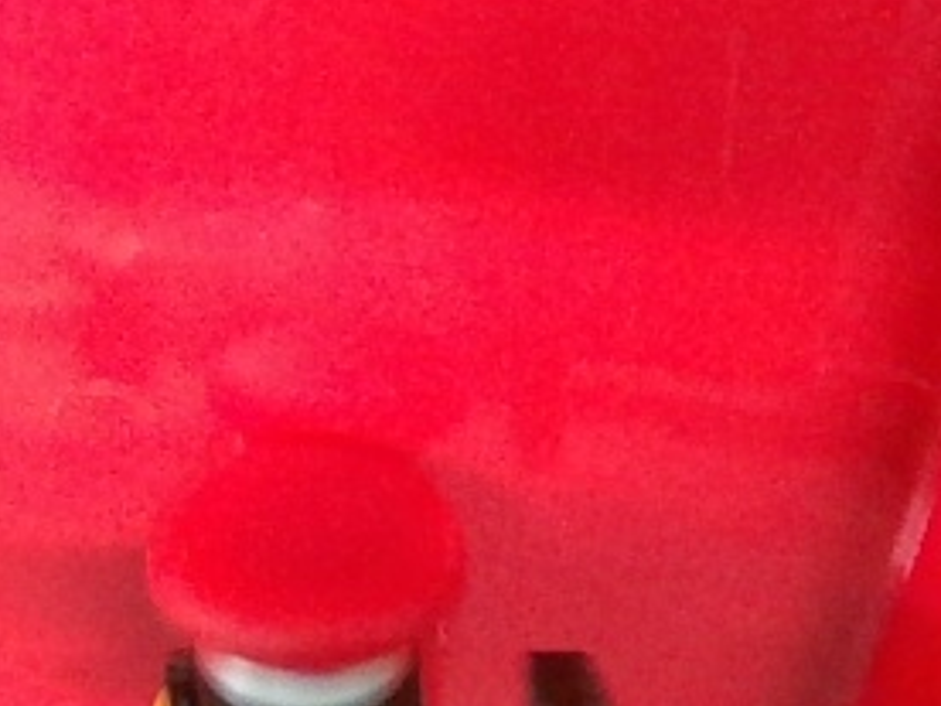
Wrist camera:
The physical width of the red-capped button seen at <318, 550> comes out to 3.8 centimetres.
